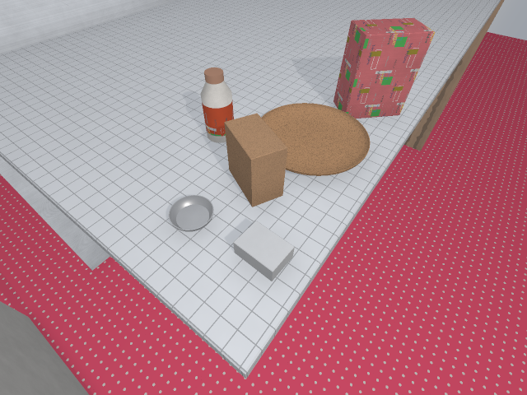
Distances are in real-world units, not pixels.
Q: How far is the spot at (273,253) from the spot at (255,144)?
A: 141 mm
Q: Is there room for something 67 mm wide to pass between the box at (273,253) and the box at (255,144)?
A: No
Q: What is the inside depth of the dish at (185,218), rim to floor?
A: 12 mm
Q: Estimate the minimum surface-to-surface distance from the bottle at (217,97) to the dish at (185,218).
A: 142 mm
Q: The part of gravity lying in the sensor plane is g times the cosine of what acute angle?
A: 49 degrees
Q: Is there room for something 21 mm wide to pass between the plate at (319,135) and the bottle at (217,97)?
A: Yes
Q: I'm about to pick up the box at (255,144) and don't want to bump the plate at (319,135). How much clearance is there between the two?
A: 7 mm
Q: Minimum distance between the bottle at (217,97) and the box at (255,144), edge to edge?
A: 72 mm
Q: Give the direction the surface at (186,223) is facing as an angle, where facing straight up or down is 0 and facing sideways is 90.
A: 0 degrees
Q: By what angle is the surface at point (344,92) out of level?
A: 90 degrees
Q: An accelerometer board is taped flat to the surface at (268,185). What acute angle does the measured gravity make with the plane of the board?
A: 0 degrees
